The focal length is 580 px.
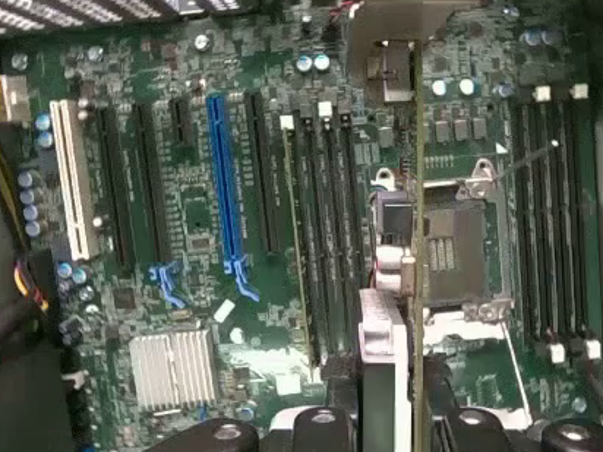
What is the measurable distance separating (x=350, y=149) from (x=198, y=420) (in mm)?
181

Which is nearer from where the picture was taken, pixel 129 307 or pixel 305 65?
pixel 305 65

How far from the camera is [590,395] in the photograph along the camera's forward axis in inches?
12.90

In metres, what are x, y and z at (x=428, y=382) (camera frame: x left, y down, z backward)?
(-0.029, 0.036, -0.131)

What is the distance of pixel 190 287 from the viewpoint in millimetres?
336

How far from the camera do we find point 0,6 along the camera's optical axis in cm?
26.3

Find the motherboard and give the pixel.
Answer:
[221, 208]

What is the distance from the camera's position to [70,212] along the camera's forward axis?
1.053 feet

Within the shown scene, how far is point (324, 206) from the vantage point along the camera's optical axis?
0.323 meters

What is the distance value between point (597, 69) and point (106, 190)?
27.9 cm

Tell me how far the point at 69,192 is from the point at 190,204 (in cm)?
6.4

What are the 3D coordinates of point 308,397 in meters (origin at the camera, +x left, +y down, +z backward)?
(-0.004, 0.099, -0.340)

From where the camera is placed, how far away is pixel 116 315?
0.342 m

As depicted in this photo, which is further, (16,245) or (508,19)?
(16,245)

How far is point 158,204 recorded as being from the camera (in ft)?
1.082

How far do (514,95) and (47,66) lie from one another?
25.9 centimetres

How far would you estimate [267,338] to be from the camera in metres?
0.337
